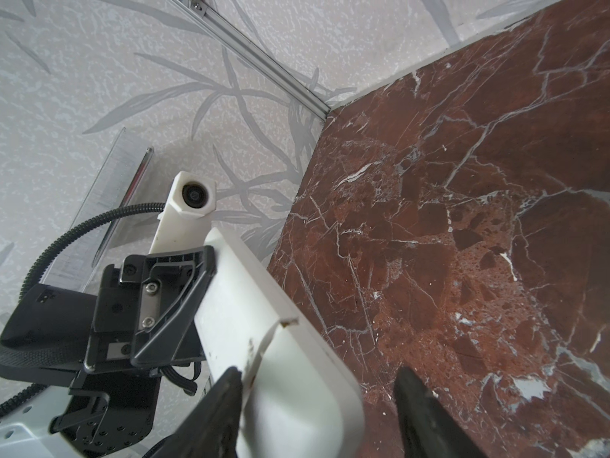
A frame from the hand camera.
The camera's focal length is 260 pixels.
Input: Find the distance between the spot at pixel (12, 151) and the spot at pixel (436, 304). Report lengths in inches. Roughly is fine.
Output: 29 in
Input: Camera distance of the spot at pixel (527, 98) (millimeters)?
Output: 265 mm
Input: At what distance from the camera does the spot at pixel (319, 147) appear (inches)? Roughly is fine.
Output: 26 in
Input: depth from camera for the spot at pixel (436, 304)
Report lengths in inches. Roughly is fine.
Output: 11 in
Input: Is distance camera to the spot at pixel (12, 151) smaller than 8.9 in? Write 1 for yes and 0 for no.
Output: 0
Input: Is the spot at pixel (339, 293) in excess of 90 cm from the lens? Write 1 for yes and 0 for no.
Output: 0
